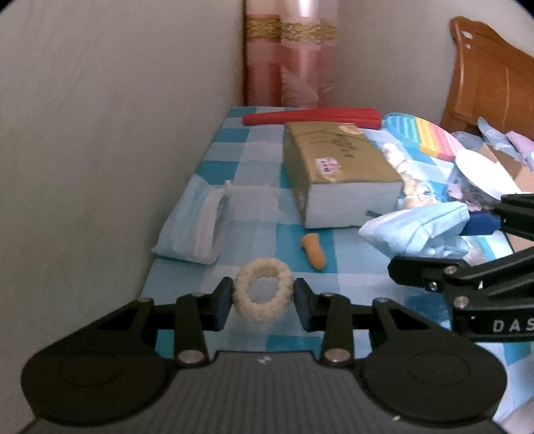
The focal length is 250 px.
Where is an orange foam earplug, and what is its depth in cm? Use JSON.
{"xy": [310, 241], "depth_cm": 20.6}
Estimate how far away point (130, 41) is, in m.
0.12
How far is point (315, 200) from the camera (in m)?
0.20
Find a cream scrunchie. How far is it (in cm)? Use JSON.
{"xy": [264, 267], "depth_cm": 15.1}
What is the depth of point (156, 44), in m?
0.15
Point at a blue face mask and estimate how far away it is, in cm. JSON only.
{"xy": [427, 231], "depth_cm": 12.6}
